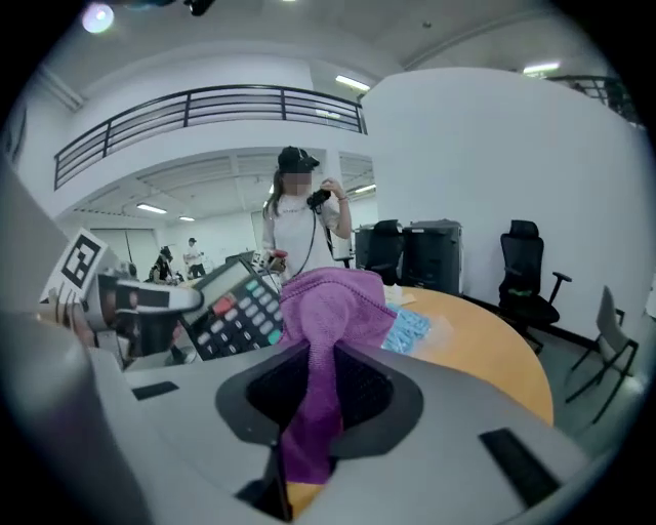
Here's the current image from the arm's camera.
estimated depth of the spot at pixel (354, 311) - 0.1m.
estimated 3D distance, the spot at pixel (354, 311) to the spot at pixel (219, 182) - 3.8m.
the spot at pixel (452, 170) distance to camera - 1.4m.
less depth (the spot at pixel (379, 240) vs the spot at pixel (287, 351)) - The spot at pixel (287, 351).
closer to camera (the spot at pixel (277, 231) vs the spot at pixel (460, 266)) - The spot at pixel (277, 231).
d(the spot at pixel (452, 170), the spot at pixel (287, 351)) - 2.3m.
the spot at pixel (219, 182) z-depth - 2.6m.
